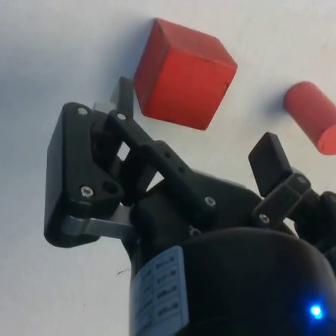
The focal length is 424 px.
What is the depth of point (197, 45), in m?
0.275
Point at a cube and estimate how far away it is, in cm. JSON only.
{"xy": [184, 73], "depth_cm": 26.7}
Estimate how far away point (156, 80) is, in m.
0.269
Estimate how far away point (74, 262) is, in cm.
44.1
